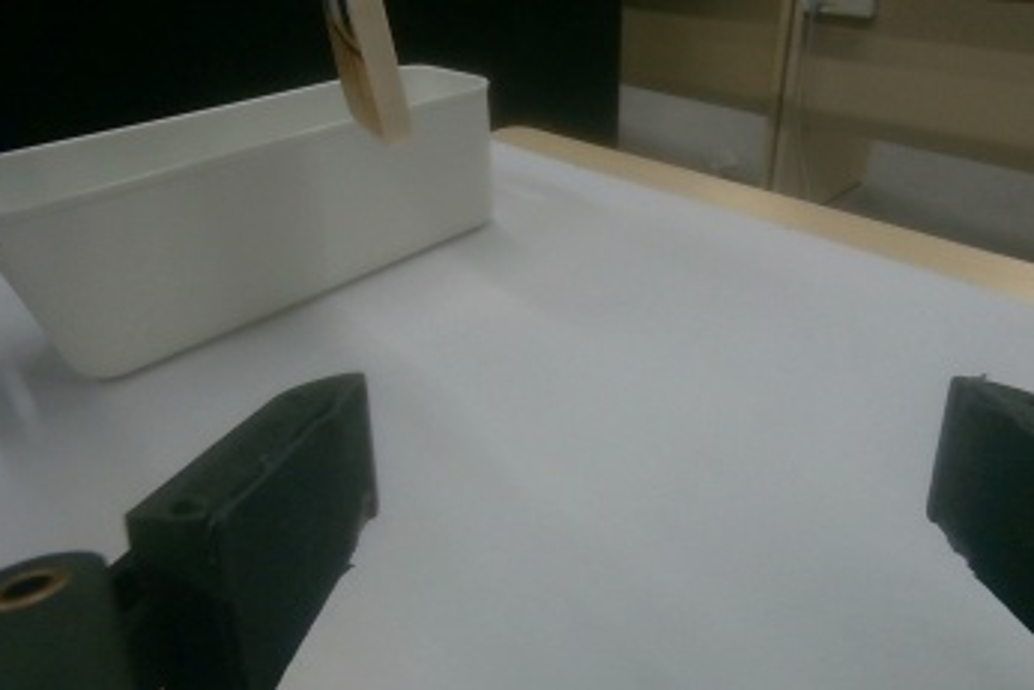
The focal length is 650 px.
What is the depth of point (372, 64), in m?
0.234
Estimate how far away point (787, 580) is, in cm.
22.0
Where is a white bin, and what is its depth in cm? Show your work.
Position in the image: (243, 225)
Endpoints: (12, 287), (485, 77)
Size in pixels = sqrt((485 - 12)^2 + (287 - 77)^2) = 518 px
Real size ≈ 26.9 cm
Distance = focal length * real size / size in pixels = 650 * 26.9 / 518 = 33.8 cm
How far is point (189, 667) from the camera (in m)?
0.062
